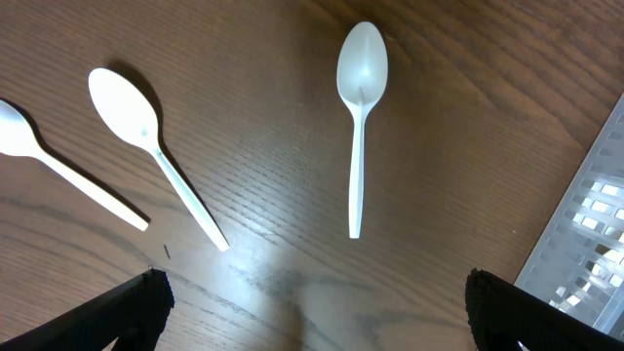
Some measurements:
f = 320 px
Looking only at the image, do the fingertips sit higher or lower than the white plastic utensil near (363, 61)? lower
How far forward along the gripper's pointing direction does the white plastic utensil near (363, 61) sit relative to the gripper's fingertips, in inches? roughly 6.9 in
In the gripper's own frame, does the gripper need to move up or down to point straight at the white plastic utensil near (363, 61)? up
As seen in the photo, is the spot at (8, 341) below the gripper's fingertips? yes
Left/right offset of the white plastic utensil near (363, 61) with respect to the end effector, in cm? 3.7 cm to the right
